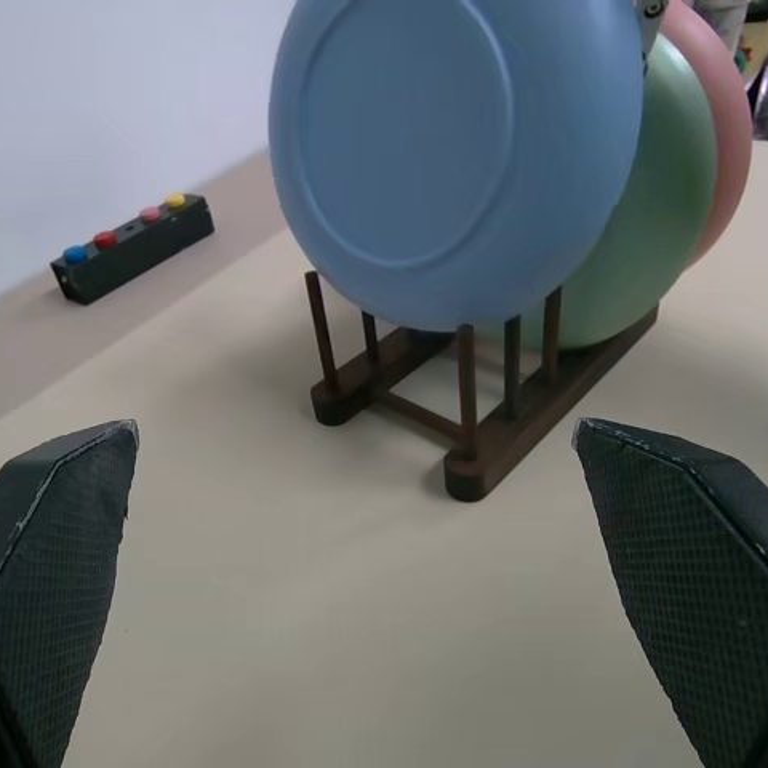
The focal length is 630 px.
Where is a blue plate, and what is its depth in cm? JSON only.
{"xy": [455, 136], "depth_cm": 23.8}
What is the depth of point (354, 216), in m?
0.290
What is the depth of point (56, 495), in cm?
7.2
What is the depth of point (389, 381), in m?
0.391
